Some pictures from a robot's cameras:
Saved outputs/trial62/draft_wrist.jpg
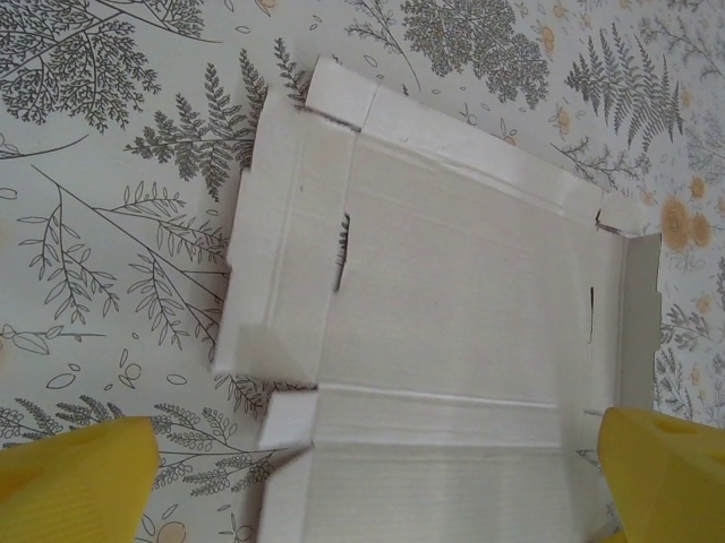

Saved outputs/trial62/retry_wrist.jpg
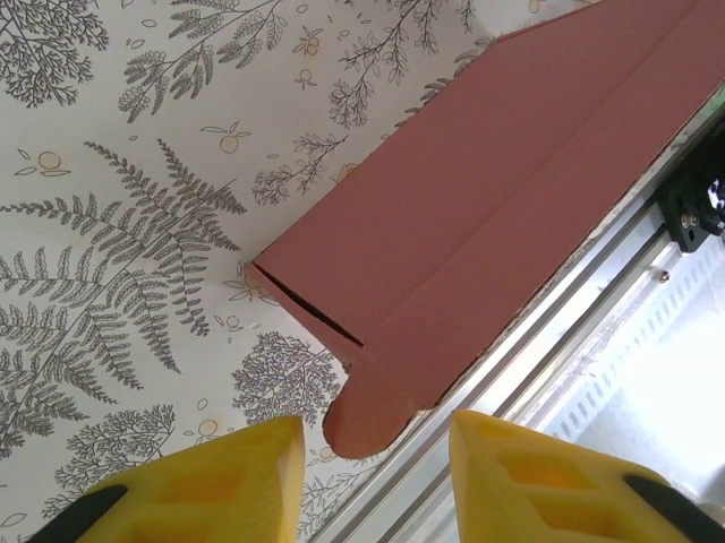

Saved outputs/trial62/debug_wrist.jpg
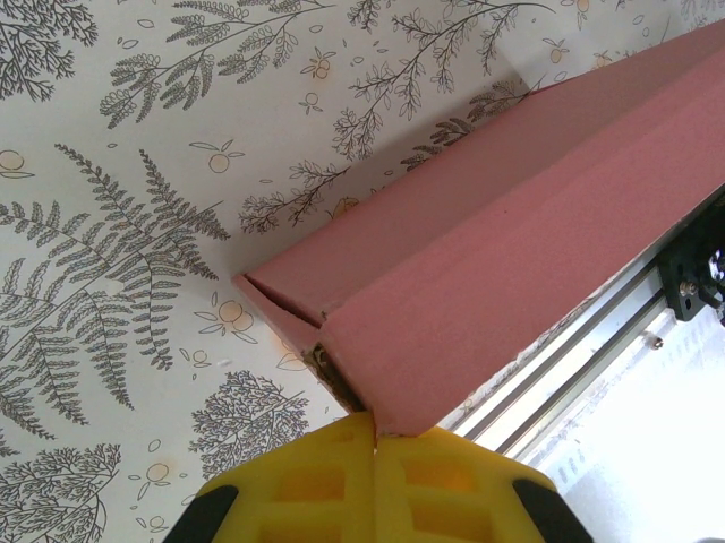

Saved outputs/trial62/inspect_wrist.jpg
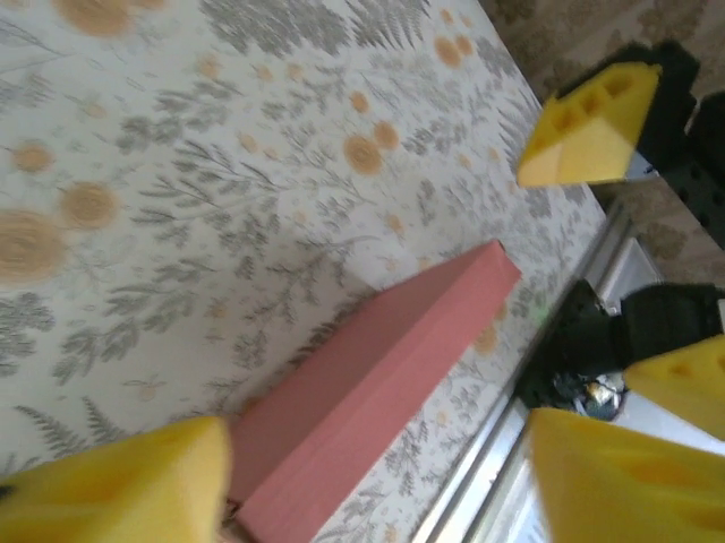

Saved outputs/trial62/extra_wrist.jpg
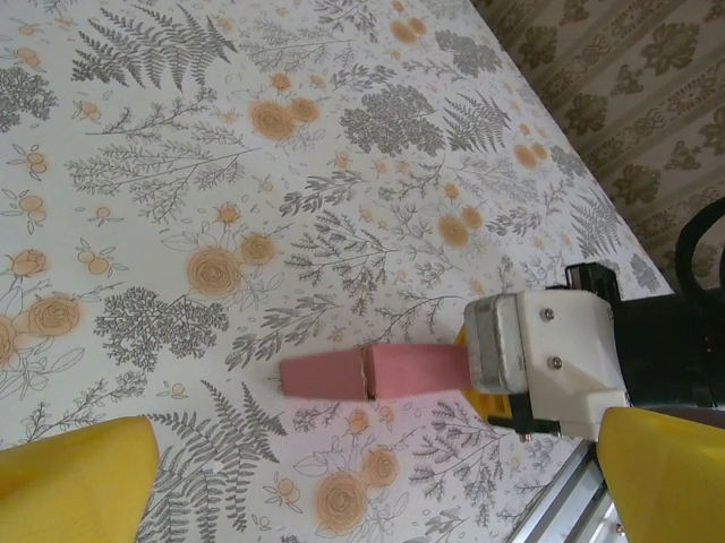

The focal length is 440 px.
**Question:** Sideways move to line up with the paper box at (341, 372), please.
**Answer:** Compared with the fingertips, the paper box at (341, 372) sits off to the side by 1.7 centimetres left.

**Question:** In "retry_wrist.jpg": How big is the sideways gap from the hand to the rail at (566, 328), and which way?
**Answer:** Measured sideways from the fingers, the position of the rail at (566, 328) is 14.9 centimetres right.

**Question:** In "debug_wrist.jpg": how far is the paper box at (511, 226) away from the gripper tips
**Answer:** The separation between the fingertips and the paper box at (511, 226) measures 5.6 centimetres.

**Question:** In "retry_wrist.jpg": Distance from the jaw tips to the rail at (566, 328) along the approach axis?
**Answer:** The rail at (566, 328) lies ahead of the gripper tips, along the gripper axis, by 21.2 centimetres.

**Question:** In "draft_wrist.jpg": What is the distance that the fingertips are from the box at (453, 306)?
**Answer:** From the end effector fingertips to the box at (453, 306) it is 16.5 centimetres.

